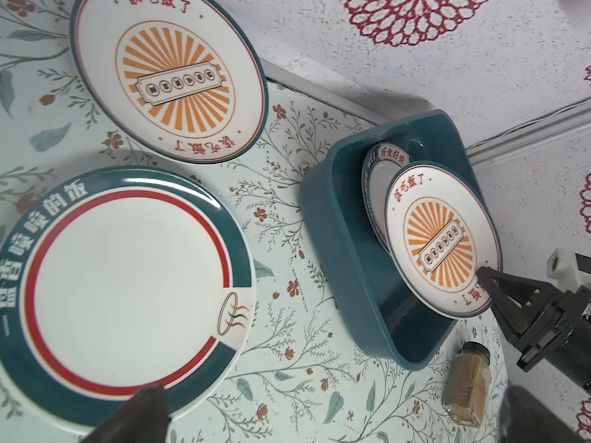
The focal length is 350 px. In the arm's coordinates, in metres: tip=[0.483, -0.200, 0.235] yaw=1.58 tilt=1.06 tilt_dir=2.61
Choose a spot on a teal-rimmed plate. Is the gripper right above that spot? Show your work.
Teal-rimmed plate: pixel (124, 291)
Spot straight below the gripper: (109, 378)
Error right in the image ≈ 0.000 m
Error up in the image ≈ 0.057 m
Image right, in the arm's axes = (cos(yaw), sin(yaw)) = (cos(1.58), sin(1.58)) = (-0.009, 1.000)
Image up, in the arm's axes = (-sin(yaw), cos(yaw)) = (-1.000, -0.009)
Move = error right × image right + error up × image up = 0.000 × (-0.009, 1.000) + 0.057 × (-1.000, -0.009) = (-0.057, -0.001) m
Target = tip + move = (0.483, -0.200) + (-0.057, -0.001) = (0.426, -0.201) m
Length of the move = √((-0.057)² + (-0.001)²) = 0.057 m
Lined up (within 0.02 m)? 0.057 ≥ 0.02, so no
